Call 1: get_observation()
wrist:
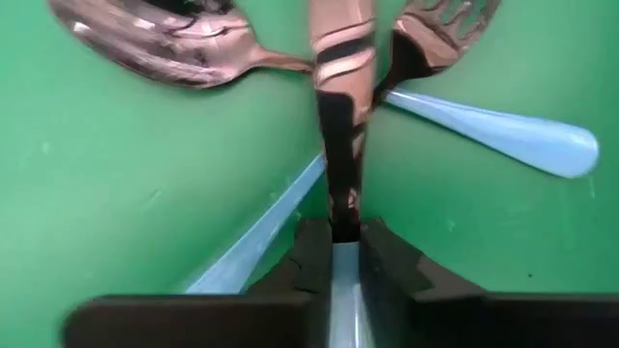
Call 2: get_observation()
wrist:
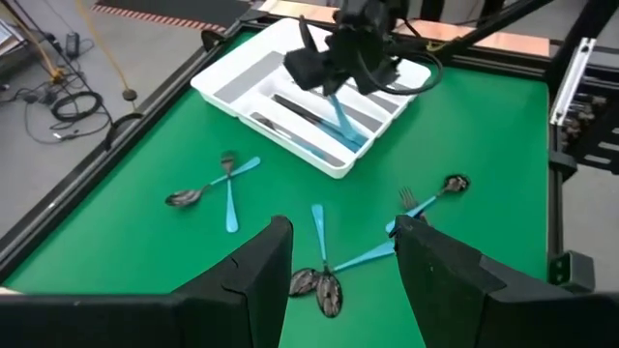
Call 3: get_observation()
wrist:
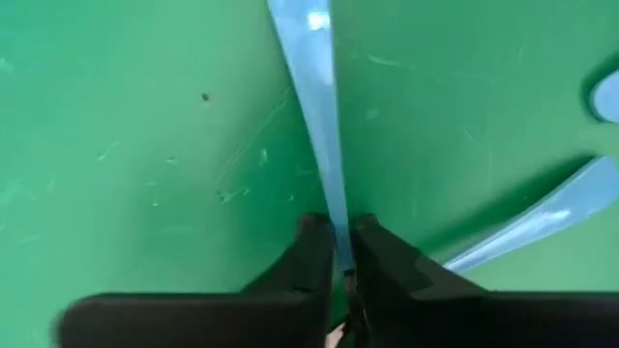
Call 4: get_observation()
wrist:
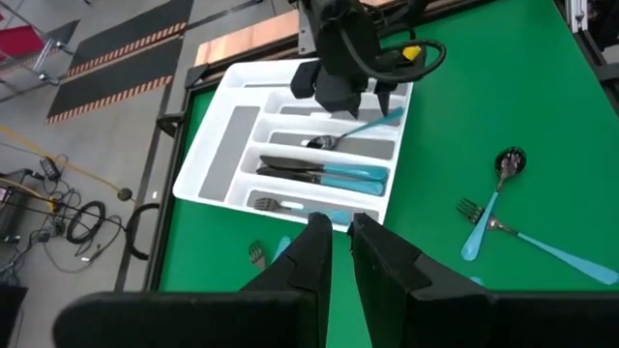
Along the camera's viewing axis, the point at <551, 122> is 0.42 m out.
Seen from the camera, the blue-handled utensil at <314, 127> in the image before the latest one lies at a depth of 0.08 m.
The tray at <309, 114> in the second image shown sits 0.60 m from the camera.
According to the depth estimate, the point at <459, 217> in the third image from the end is 0.47 m from the camera.
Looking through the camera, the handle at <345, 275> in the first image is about 0.09 m away.
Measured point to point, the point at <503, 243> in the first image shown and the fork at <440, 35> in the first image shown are 0.06 m apart.
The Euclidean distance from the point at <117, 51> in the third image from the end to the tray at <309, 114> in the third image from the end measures 2.49 m.
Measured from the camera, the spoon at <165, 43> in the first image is 0.08 m away.
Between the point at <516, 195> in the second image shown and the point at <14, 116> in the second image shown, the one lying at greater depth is the point at <14, 116> in the second image shown.
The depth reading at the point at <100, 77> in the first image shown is 0.09 m.
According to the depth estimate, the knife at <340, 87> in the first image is 0.08 m from the camera.
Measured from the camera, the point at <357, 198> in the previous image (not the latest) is 0.09 m away.
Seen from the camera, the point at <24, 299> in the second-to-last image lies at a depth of 0.09 m.
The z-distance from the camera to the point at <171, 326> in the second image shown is 0.04 m.
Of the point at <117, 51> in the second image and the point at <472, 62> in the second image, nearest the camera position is the point at <472, 62> in the second image.
